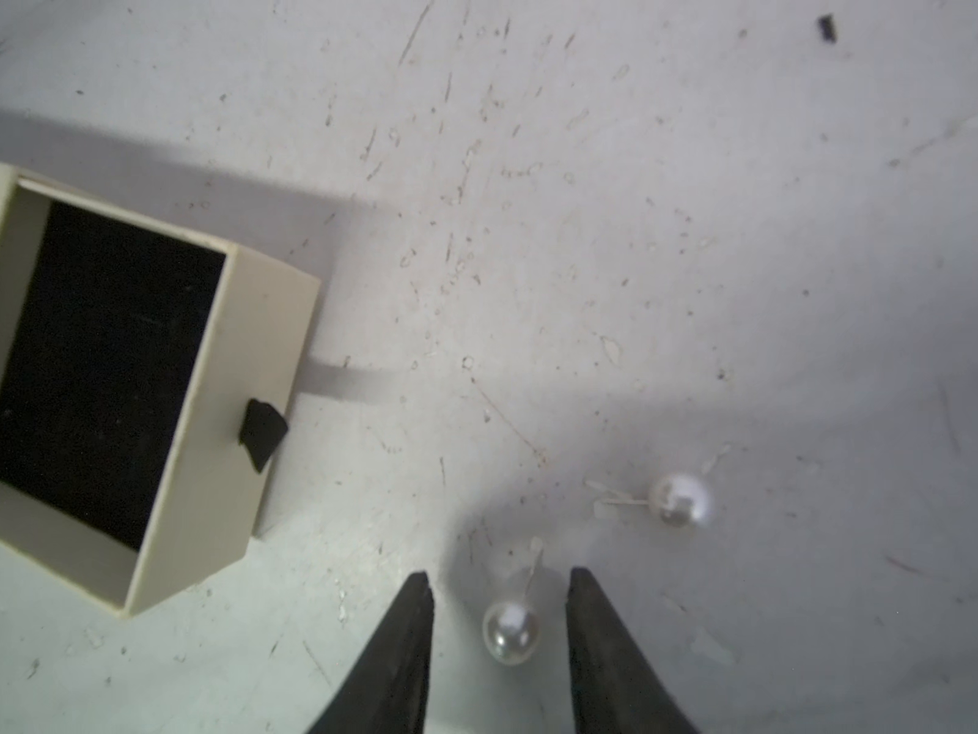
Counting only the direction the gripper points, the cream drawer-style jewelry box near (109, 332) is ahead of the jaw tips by 0.035 m.
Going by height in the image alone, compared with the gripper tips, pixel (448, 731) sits lower.
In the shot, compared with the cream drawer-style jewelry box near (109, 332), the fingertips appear lower.
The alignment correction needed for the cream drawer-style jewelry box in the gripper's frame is 0.101 m left and 0.046 m up.
